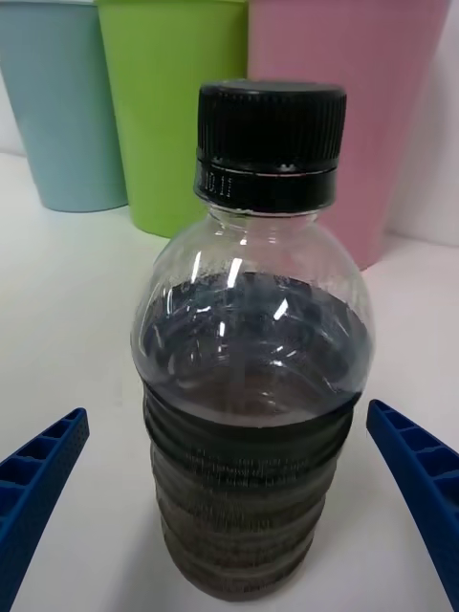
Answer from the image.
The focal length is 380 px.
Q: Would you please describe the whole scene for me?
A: A clear plastic bottle with a black cap, partly filled with dark liquid, stands on a white surface. Behind it are three containers in pale blue, lime green and pink. Two dark blue gripper fingers reach in from the left and right edges of the view.
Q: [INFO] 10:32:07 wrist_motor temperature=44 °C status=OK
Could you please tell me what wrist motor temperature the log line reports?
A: The log line reports a wrist motor temperature of 44 °C.
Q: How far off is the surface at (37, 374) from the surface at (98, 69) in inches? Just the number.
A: 13.9
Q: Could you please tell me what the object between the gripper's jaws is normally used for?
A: It is normally used for holding and storing liquids, such as drinks.
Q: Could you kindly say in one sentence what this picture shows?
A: The picture shows a capped bottle of dark liquid on a white surface, with colourful containers behind it and blue gripper fingers on either side.
